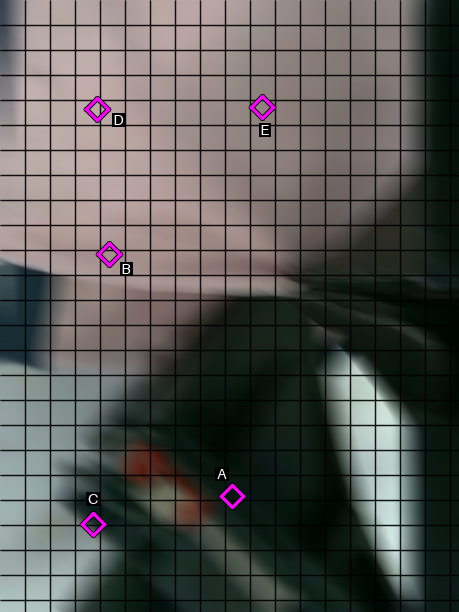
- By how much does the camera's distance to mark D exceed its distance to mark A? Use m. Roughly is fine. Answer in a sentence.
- Mark D sits deeper in the scene than mark A, by 0.02 metres.
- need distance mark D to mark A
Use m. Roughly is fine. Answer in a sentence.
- Measured point to point, mark D and mark A are 0.11 metres apart.
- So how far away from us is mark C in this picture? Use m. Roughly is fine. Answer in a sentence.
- Mark C sits 0.13 metres from the camera.
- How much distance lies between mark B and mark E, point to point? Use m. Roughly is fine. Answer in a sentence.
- From mark B to mark E it is 0.06 metres.
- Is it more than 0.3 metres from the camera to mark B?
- no
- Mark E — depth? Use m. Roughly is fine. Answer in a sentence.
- From the look of it, mark E is 0.16 metres from the camera.
